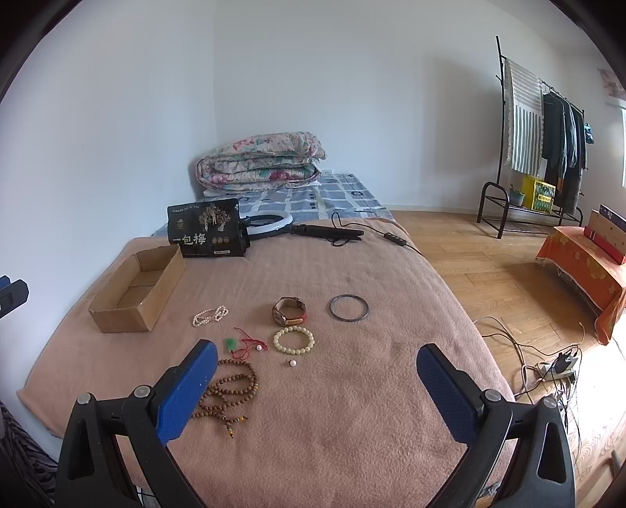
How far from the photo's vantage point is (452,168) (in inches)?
65.08

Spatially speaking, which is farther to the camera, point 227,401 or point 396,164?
point 396,164

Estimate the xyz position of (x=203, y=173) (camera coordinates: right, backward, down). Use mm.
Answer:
(-634, -1185, -561)

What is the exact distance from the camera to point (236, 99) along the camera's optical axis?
1.364 metres

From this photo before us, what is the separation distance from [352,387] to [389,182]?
5.830ft

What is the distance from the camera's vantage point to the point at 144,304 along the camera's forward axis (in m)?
0.355

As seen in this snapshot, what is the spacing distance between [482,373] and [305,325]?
301 millimetres

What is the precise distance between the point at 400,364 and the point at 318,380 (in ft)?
0.392

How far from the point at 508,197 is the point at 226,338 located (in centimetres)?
187.2

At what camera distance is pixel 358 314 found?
40.7 centimetres

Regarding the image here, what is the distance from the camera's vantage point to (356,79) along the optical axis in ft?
4.314

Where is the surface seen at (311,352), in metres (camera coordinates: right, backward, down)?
(-0.006, -0.346, 0.121)

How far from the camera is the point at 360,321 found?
1.295 feet

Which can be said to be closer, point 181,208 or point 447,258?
point 181,208

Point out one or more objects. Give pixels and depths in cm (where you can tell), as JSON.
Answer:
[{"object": "single loose pearl", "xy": [292, 364], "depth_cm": 32.2}, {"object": "cardboard box", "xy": [137, 289], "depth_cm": 48.1}, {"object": "dark bangle", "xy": [348, 308]}, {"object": "cream bead bracelet", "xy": [294, 340]}, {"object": "small pearl strand", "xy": [210, 315]}, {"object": "pink blanket", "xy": [352, 410], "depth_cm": 25.9}]

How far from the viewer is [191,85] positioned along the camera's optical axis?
3.247 feet

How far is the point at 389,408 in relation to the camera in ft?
0.849

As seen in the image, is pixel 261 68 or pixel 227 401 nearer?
pixel 227 401
